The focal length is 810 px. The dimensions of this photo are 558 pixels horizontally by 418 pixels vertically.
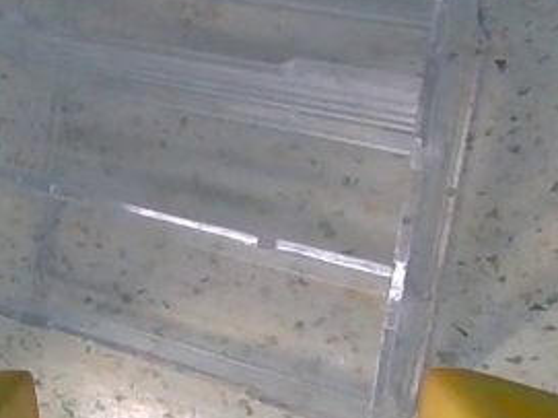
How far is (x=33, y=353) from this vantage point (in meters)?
0.231

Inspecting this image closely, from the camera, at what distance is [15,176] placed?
22.3 cm

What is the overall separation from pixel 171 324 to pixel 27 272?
0.046 meters

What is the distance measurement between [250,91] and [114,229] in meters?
0.054

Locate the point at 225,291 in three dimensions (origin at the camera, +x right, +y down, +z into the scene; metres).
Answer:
(-0.014, 0.021, 0.208)

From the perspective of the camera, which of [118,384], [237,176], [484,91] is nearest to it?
[484,91]

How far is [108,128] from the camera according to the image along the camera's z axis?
8.33 inches

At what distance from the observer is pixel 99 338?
0.218 m

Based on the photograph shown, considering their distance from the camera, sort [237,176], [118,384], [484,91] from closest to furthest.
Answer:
1. [484,91]
2. [237,176]
3. [118,384]

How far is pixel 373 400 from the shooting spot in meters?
0.200

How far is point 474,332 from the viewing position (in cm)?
19.2

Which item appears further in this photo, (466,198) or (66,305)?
(66,305)

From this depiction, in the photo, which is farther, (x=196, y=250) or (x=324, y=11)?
(x=196, y=250)

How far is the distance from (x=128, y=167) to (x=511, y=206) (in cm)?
9.6

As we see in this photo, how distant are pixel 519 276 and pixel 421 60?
53 millimetres

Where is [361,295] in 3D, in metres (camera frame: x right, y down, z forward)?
(0.019, 0.020, 0.198)

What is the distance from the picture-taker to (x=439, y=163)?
187 mm

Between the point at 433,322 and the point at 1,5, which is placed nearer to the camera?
the point at 433,322

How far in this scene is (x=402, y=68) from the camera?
186mm

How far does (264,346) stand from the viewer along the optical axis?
0.681 feet

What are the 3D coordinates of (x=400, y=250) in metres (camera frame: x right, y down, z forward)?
(0.028, 0.009, 0.193)

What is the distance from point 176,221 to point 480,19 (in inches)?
3.53

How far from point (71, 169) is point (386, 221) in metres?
0.086
